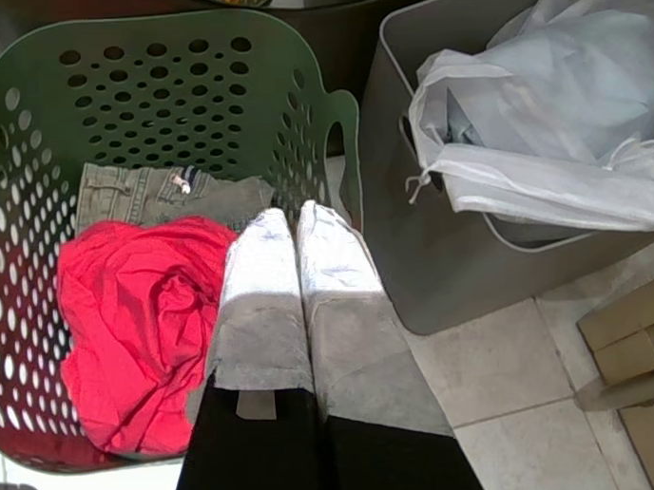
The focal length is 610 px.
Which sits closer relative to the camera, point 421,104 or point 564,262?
point 421,104

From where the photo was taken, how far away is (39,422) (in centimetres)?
49.7

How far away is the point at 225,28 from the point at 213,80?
0.222ft

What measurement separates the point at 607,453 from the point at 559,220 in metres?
0.426

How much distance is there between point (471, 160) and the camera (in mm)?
525

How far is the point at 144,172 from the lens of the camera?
0.699 metres

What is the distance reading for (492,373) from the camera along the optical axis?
0.806 m

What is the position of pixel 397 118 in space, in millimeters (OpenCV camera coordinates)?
(65, -121, 607)

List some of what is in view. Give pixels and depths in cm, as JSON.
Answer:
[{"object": "white drawstring bag", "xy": [601, 115], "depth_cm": 56.2}, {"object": "grey bin", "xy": [440, 286], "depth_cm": 67.2}]

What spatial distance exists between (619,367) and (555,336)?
0.261 ft

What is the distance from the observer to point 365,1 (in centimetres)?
60.0

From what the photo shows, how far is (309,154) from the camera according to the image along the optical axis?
0.586 metres

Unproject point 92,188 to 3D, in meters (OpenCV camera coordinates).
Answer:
(-0.254, -0.062, 0.646)

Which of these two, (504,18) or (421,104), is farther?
(504,18)

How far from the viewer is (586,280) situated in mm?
875

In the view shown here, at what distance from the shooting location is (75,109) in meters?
0.611

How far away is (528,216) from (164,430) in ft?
1.290
